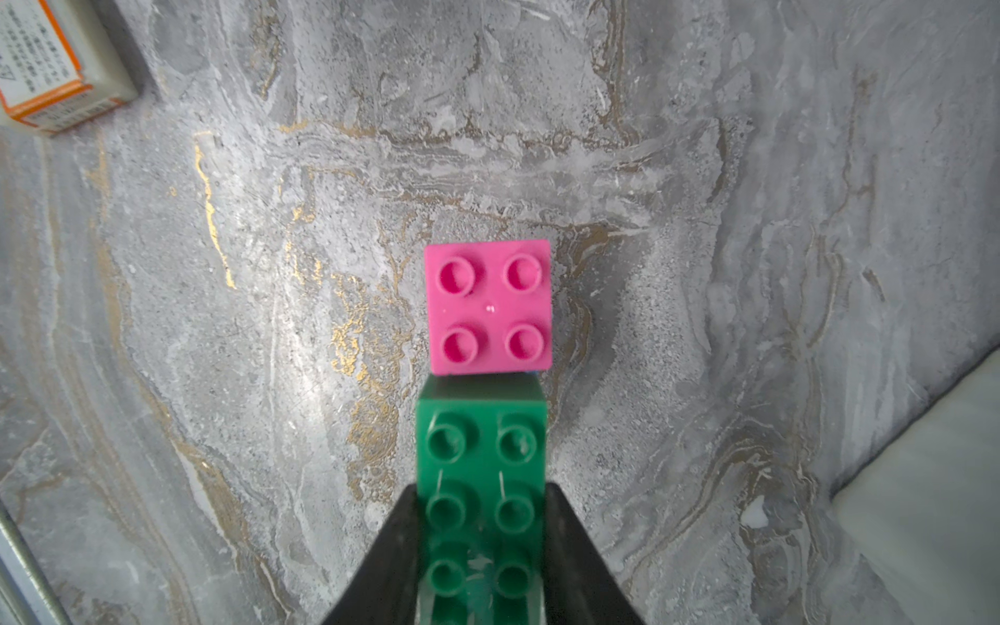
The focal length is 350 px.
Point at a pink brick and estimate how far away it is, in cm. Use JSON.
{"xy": [489, 305], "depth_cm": 8.7}
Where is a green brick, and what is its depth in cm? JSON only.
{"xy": [482, 450], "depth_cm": 8.0}
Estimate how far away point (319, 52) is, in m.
0.161
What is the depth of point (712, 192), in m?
0.188
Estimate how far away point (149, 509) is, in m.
0.187
